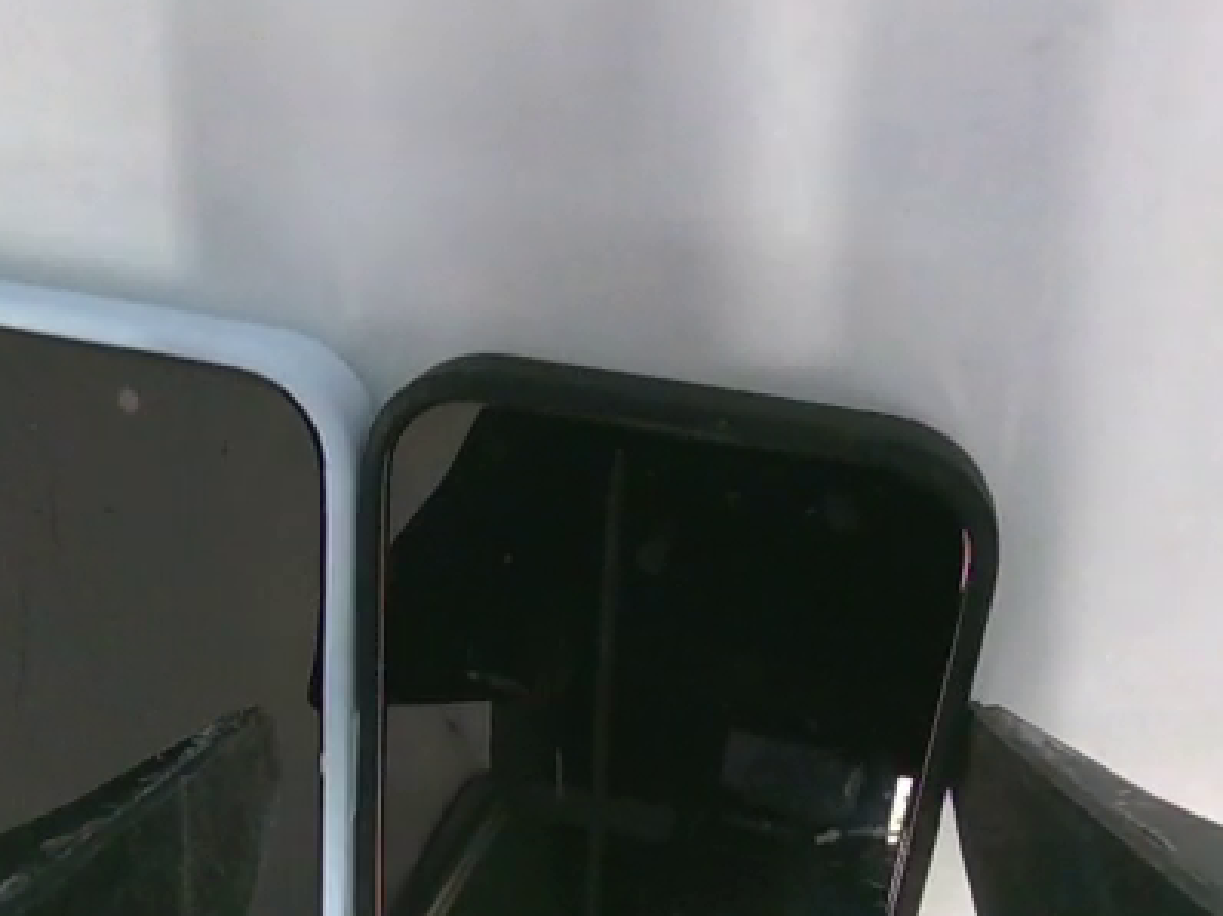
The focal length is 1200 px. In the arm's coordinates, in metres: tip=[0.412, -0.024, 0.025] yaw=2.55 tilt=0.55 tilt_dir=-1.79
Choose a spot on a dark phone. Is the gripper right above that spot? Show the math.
Dark phone: pixel (671, 622)
Where the gripper would land: (615, 704)
Error right in the image: about 0.007 m
Error up in the image: about 0.012 m
Image right, in the arm's axes = (cos(yaw), sin(yaw)) = (cos(2.55), sin(2.55)) = (-0.830, 0.558)
Image up, in the arm's axes = (-sin(yaw), cos(yaw)) = (-0.558, -0.830)
Move = error right * image right + error up * image up = 0.007 * (-0.830, 0.558) + 0.012 * (-0.558, -0.830) = (-0.013, -0.006) m
Goal = tip + move = (0.412, -0.024) + (-0.013, -0.006) = (0.399, -0.030) m
Distance to move = sqrt((-0.013)^2 + (-0.006)^2) = 0.014 m
Lined up (within 0.02 m)? 0.014 < 0.02, so yes
